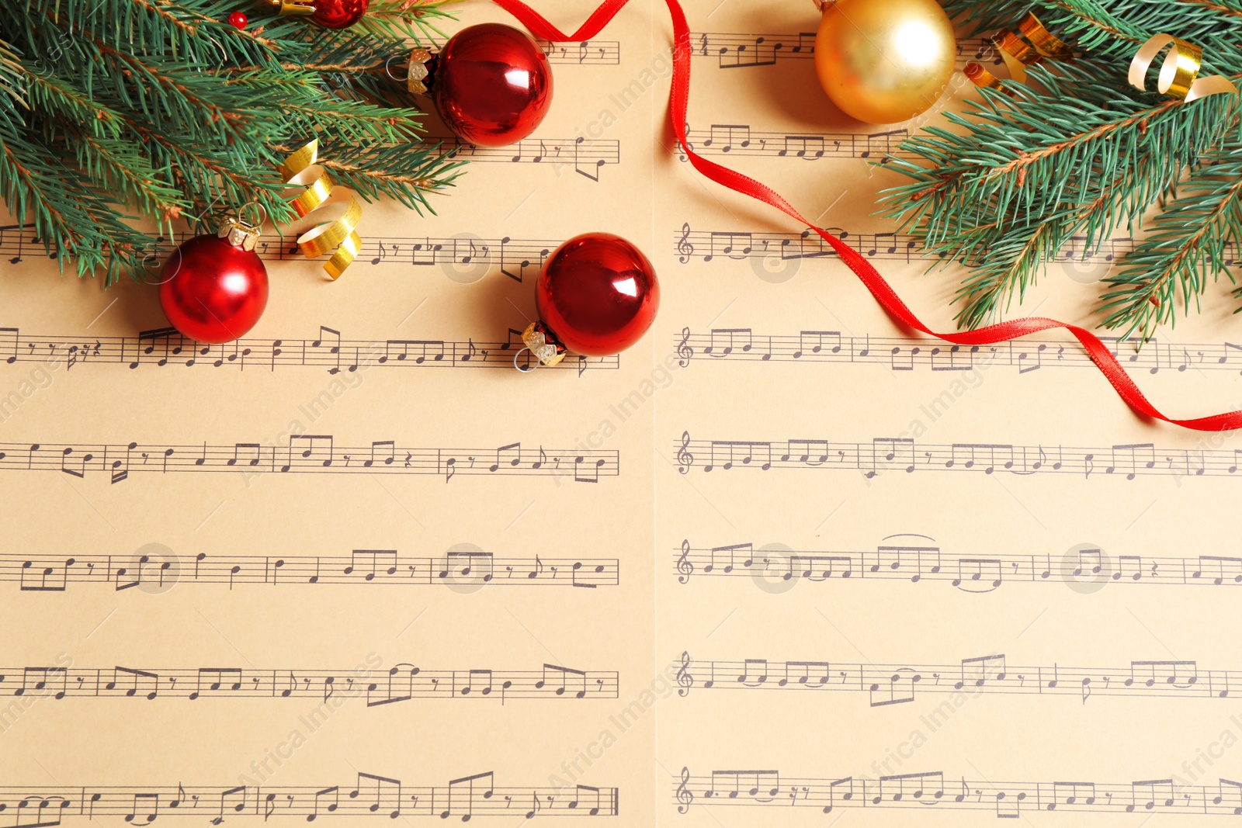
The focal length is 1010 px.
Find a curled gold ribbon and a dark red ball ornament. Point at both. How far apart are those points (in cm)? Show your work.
Curled gold ribbon: pixel (317, 199), depth ~ 38.8 cm
Dark red ball ornament: pixel (593, 298), depth ~ 37.9 cm
Offset across the image ~ 11.3 cm
Depth offset = 38.8 - 37.9 = 0.9 cm
Straight-line distance = sqrt(offset across the image**2 + depth offset**2) = sqrt(11.3**2 + 0.9**2) = 11.3 cm
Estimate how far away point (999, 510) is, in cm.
41.2
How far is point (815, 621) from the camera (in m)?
0.403
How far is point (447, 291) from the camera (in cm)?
41.5
